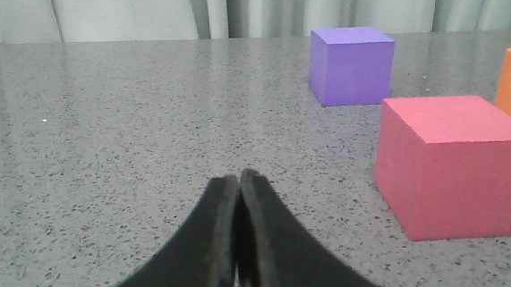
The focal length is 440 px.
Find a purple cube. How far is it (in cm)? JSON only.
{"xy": [352, 64], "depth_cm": 38.9}
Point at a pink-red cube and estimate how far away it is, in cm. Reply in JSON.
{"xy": [451, 164], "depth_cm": 21.6}
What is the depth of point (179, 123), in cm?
37.2
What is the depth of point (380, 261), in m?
0.219
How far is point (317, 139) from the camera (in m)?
0.342
